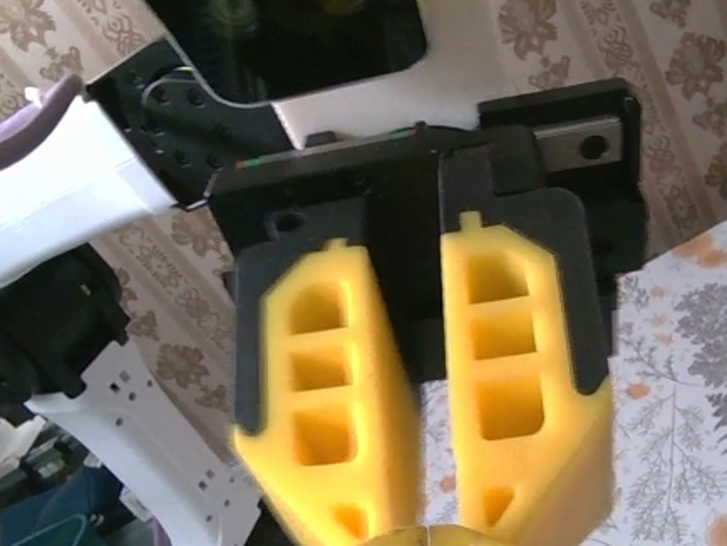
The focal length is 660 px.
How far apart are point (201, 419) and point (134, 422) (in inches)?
18.06

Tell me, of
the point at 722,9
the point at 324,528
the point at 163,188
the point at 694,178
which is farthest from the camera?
the point at 694,178

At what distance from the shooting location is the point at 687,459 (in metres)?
0.495

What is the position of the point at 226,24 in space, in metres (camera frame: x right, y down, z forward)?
(-0.023, -0.043, 0.118)

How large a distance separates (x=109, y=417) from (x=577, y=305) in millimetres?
397

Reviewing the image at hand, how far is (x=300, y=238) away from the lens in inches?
5.28

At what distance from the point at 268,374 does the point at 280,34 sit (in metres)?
0.060

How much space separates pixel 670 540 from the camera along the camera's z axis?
1.481 feet

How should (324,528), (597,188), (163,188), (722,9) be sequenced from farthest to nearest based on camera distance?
(722,9) > (163,188) > (597,188) > (324,528)

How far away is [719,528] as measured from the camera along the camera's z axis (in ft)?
1.433

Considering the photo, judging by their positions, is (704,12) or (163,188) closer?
(163,188)

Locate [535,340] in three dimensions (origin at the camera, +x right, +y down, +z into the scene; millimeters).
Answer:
(29, 12, 110)

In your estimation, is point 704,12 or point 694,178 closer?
point 704,12

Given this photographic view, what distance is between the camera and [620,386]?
601 mm

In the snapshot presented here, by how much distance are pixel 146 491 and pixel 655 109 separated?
635 millimetres

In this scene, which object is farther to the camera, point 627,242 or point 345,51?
point 627,242

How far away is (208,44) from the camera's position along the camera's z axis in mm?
121

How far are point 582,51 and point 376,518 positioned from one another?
27.01 inches

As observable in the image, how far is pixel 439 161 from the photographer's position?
13.7 cm

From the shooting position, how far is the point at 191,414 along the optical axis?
89.2 centimetres

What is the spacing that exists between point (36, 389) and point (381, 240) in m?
0.336

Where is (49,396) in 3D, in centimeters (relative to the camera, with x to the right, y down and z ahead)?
(-19.4, 7.7, 41.7)

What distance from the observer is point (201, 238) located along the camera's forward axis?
2.565 ft
